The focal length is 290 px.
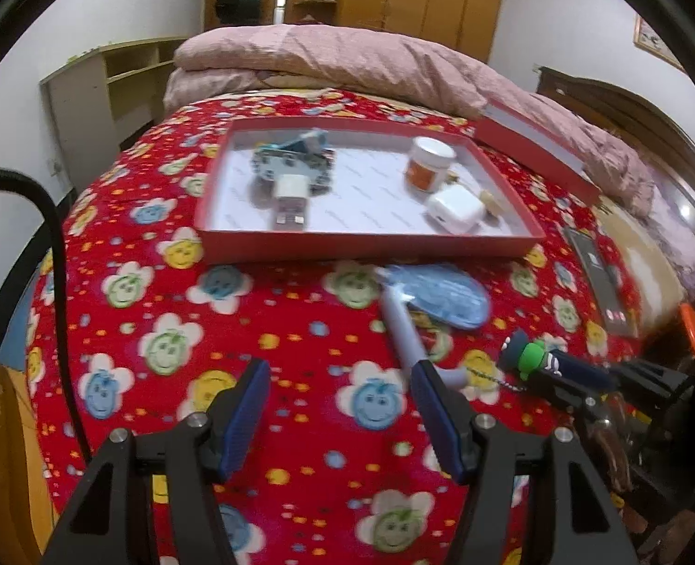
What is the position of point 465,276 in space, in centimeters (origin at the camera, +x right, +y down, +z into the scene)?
(8.6, -0.5, 19.3)

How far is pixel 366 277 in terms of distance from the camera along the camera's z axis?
19.0 cm

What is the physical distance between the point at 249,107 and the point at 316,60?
0.327 m

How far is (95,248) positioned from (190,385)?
0.147m

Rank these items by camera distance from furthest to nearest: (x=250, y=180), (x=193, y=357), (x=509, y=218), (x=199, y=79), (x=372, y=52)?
(x=372, y=52)
(x=199, y=79)
(x=509, y=218)
(x=250, y=180)
(x=193, y=357)

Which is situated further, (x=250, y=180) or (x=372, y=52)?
(x=372, y=52)

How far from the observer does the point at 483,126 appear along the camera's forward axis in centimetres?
41.3

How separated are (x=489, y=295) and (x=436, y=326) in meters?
0.061

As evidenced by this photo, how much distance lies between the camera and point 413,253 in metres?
0.198

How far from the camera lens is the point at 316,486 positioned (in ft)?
0.372

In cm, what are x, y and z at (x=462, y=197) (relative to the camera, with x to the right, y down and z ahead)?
(10.2, -7.6, 23.2)

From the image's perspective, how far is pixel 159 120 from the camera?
1545 mm

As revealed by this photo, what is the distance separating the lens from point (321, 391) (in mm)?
144

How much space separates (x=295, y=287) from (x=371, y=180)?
13.9cm

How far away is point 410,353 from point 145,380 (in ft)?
0.498

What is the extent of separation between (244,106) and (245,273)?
41.0 cm

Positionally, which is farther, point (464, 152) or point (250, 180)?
point (464, 152)

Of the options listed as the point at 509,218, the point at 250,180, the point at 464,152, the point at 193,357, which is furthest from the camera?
the point at 464,152

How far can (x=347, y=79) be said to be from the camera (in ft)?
2.010

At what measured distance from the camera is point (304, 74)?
595mm

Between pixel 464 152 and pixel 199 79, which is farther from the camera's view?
pixel 199 79

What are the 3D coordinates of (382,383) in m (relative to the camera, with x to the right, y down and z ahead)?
(0.020, 0.056, 0.151)

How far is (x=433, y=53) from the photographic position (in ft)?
2.060
